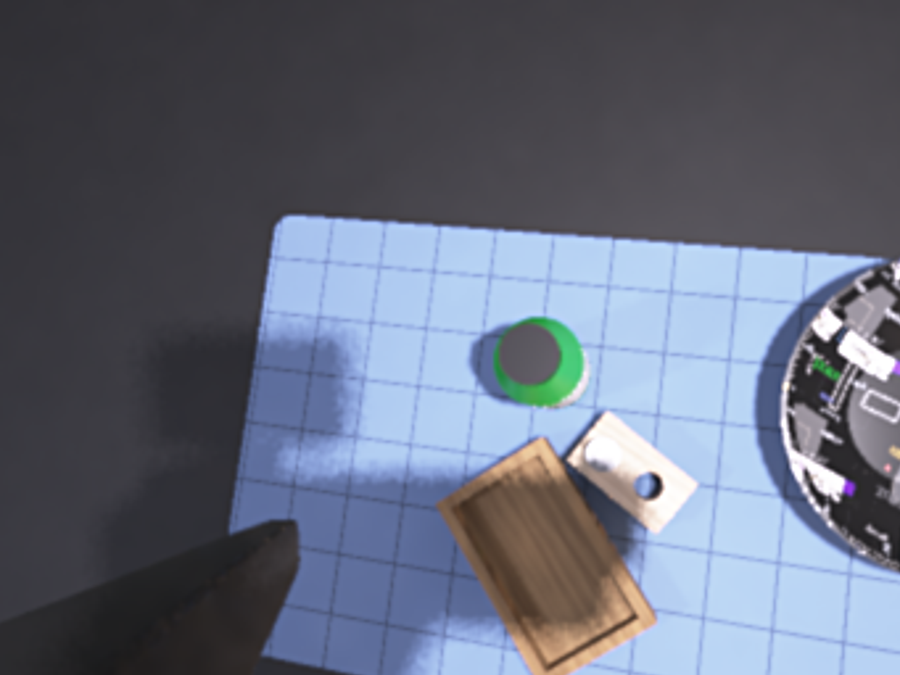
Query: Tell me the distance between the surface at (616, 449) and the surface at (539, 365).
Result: 9.0 centimeters
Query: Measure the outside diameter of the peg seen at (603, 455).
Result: 1.9 centimeters
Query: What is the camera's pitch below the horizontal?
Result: 74°
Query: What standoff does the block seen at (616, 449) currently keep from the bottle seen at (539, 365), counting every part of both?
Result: 1.9 centimeters
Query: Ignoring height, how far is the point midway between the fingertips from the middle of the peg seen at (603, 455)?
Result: 0.9 centimeters
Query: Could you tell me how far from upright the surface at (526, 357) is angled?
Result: 90°
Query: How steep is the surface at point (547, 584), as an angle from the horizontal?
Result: 0°
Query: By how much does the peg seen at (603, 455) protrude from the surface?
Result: 1.8 centimeters
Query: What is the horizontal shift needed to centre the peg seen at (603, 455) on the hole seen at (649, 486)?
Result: 3.2 centimeters
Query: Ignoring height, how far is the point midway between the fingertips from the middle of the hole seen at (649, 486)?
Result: 2.3 centimeters
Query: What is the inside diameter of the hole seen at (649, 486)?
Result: 1.8 centimeters
